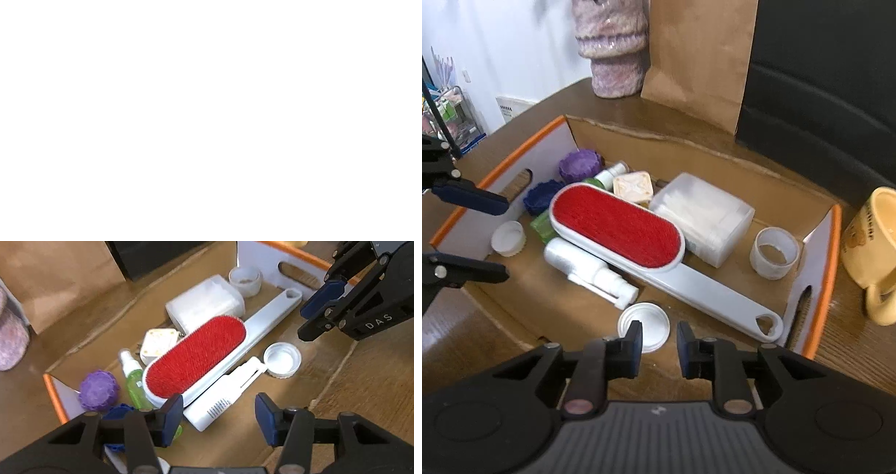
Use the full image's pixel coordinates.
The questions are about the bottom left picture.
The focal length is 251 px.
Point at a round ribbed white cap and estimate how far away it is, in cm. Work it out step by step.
Pixel: (282, 360)
Endpoints: (262, 360), (301, 360)
Apparent size = 301 - 262 = 39 px
Real size: about 4.3 cm
Distance = focal length * real size / apparent size = 251 * 4.3 / 39 = 27.7 cm
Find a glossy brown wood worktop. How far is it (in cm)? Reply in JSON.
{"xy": [405, 399], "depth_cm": 22.3}
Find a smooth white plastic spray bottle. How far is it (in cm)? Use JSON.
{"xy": [224, 399], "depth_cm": 23.7}
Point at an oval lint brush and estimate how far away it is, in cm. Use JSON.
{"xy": [198, 361], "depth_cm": 24.0}
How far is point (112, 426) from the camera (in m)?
0.090
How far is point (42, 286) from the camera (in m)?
0.354
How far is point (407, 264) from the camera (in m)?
0.109
